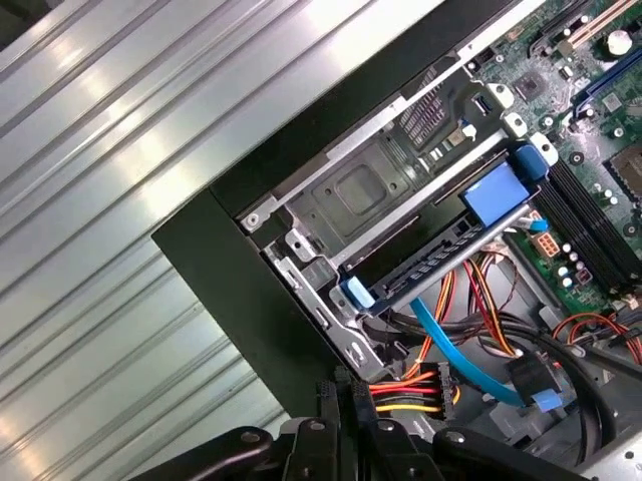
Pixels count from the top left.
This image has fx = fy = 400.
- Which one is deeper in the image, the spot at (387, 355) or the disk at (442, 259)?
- It's the spot at (387, 355).
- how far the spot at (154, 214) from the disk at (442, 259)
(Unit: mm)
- Estimated: 268 mm.
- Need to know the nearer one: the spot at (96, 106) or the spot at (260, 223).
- The spot at (260, 223), it seems.
